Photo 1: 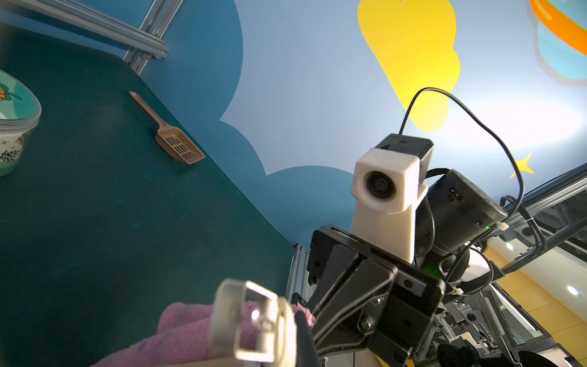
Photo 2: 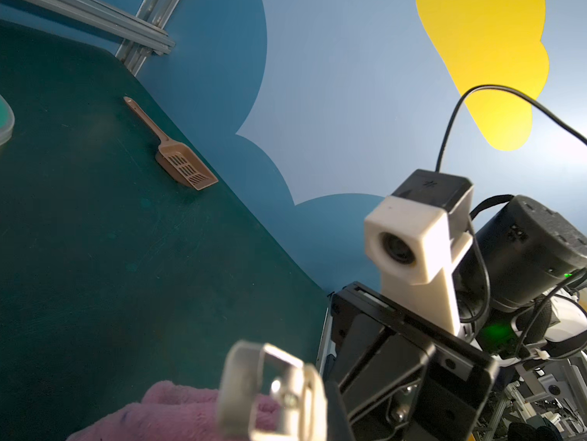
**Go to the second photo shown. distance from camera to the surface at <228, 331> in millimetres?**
387 mm

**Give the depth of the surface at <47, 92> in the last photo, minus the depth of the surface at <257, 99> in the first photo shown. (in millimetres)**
-155 mm

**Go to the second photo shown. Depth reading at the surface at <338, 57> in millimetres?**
536 mm

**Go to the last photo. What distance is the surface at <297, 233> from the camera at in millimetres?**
676 mm

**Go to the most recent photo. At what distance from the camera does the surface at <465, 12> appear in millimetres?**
464 mm

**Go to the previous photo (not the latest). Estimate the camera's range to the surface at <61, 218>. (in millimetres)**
258 mm

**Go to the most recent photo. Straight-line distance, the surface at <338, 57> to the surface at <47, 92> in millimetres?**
472 mm

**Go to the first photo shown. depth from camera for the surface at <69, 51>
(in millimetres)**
415 mm

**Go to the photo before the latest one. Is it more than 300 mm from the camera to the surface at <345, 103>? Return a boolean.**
true

